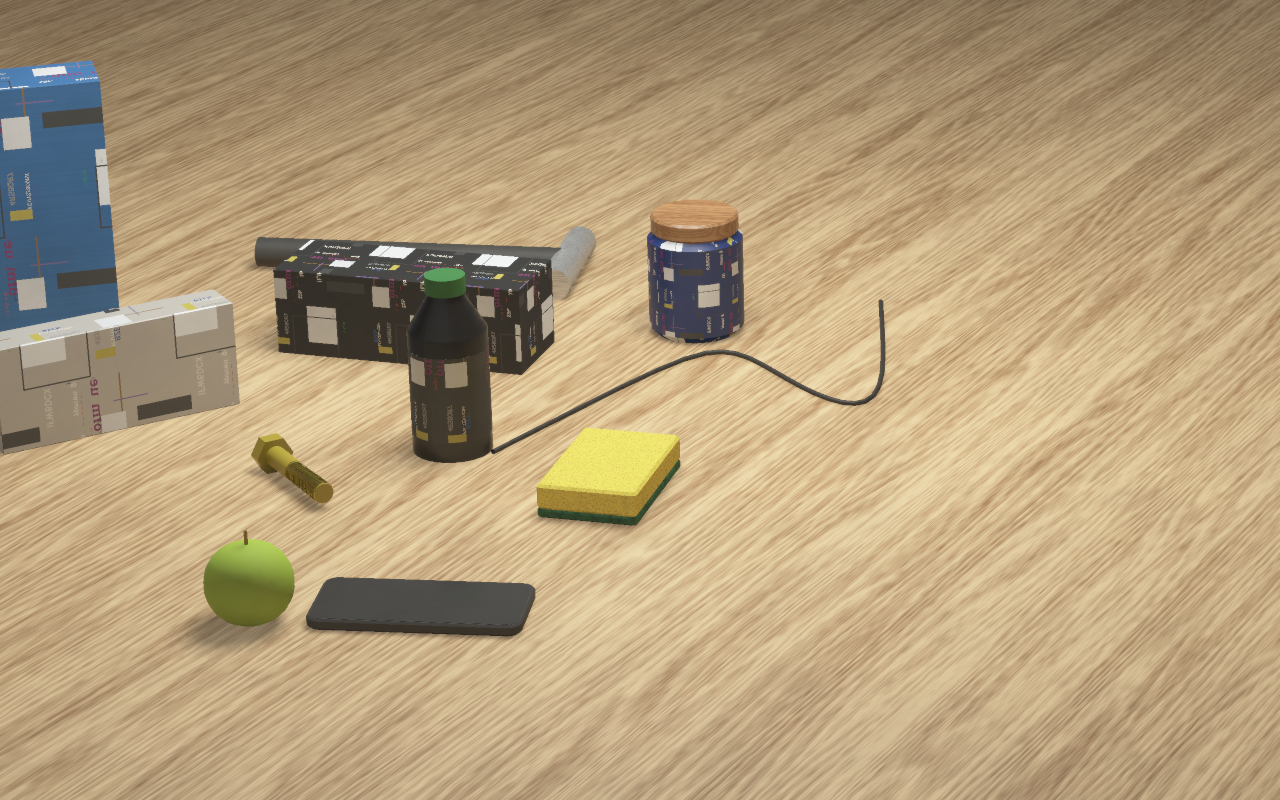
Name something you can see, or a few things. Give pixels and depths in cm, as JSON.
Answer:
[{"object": "sponge", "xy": [609, 476], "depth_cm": 255.3}, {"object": "bolt", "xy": [290, 467], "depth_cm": 260.4}]

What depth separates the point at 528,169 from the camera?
10.832 ft

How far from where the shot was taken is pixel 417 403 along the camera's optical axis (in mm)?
2644

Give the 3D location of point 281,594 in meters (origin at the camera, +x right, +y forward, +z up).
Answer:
(-0.235, 2.374, -0.127)

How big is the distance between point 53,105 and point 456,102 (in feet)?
2.36

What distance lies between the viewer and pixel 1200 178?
3.22 m

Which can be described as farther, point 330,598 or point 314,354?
point 314,354

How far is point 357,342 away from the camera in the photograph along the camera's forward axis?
9.345 ft

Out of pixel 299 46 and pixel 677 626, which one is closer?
pixel 677 626

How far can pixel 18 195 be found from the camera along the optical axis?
286.4 cm

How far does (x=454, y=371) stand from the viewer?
262.4cm

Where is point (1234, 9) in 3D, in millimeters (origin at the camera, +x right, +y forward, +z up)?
(613, 3739, 402)

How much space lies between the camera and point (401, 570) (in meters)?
2.47

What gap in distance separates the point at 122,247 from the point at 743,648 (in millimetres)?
984

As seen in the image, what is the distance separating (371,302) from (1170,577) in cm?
72.2

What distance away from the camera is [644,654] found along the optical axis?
92.00 inches

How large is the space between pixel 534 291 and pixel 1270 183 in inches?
29.57

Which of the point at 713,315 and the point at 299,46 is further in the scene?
the point at 299,46
